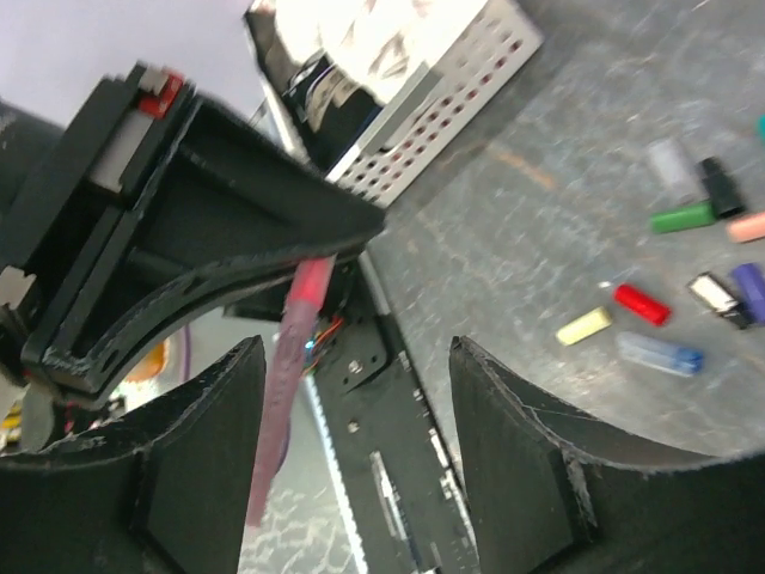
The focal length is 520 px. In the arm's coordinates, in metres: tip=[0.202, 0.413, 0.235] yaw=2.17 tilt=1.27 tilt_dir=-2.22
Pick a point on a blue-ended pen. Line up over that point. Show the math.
Blue-ended pen: pixel (669, 358)
Where the gripper would land: (635, 382)
Error right in the image ≈ 0.022 m
Error up in the image ≈ 0.011 m
Image right, in the arm's axes = (cos(yaw), sin(yaw)) = (cos(2.17), sin(2.17)) = (-0.564, 0.826)
Image up, in the arm's axes = (-sin(yaw), cos(yaw)) = (-0.826, -0.564)
Move = error right × image right + error up × image up = 0.022 × (-0.564, 0.826) + 0.011 × (-0.826, -0.564) = (-0.021, 0.012) m
Target = tip + move = (0.202, 0.413) + (-0.021, 0.012) = (0.181, 0.425) m
Length of the move = √((-0.021)² + 0.012²) = 0.024 m
Lined up already (within 0.02 m)? 0.024 ≥ 0.02, so no
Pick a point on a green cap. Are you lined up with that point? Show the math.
Green cap: pixel (695, 215)
Where the gripper would land: (635, 382)
Error right in the image ≈ 0.046 m
Error up in the image ≈ 0.087 m
Image right, in the arm's axes = (cos(yaw), sin(yaw)) = (cos(2.17), sin(2.17)) = (-0.564, 0.826)
Image up, in the arm's axes = (-sin(yaw), cos(yaw)) = (-0.826, -0.564)
Move = error right × image right + error up × image up = 0.046 × (-0.564, 0.826) + 0.087 × (-0.826, -0.564) = (-0.098, -0.011) m
Target = tip + move = (0.202, 0.413) + (-0.098, -0.011) = (0.104, 0.402) m
Length of the move = √((-0.098)² + (-0.011)²) = 0.099 m
Lined up (within 0.02 m)? 0.099 ≥ 0.02, so no
